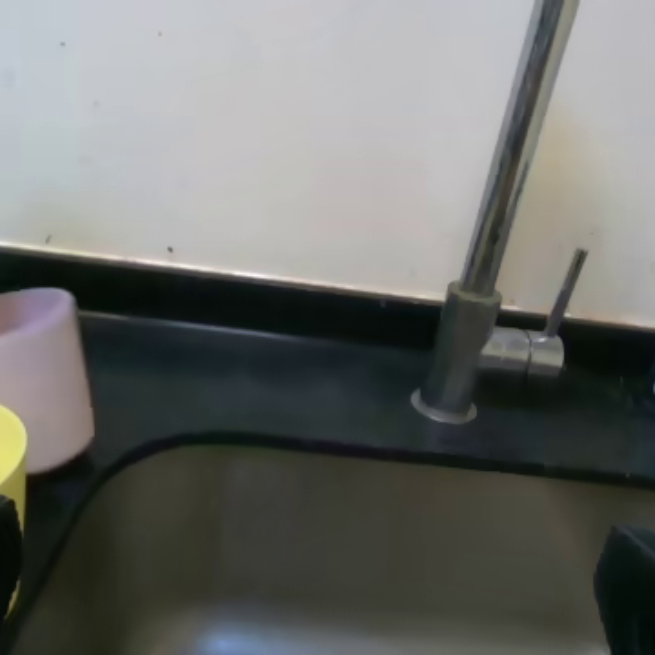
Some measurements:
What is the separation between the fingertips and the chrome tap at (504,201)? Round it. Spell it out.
thirty-two centimetres

